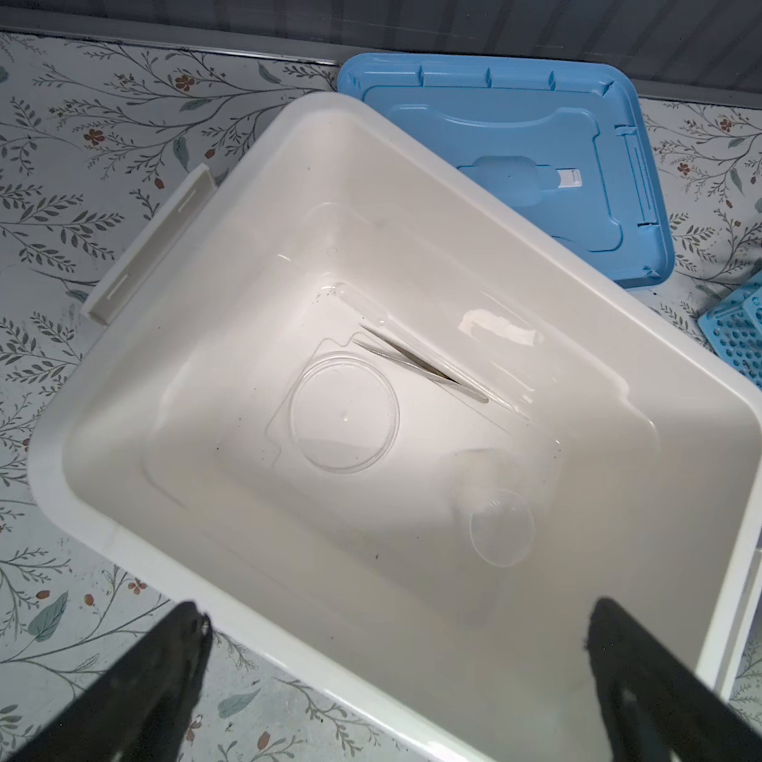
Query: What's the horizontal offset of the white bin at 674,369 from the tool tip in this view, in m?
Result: right: 0.167m
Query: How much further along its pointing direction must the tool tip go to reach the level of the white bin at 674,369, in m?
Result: ~0.165m
